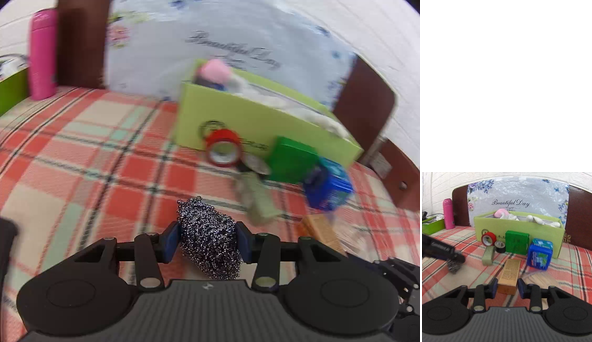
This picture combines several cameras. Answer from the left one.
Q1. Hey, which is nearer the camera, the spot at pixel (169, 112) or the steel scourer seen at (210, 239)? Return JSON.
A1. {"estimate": "steel scourer seen at (210, 239)"}

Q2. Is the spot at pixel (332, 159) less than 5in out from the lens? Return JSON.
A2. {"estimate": false}

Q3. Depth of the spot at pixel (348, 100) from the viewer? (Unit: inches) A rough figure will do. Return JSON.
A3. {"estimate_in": 13}

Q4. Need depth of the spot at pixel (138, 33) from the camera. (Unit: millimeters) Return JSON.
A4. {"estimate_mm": 258}

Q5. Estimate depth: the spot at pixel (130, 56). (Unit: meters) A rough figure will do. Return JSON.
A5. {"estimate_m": 0.29}

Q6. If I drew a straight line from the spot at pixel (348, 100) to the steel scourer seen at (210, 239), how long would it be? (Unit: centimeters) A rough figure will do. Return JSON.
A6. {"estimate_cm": 43}

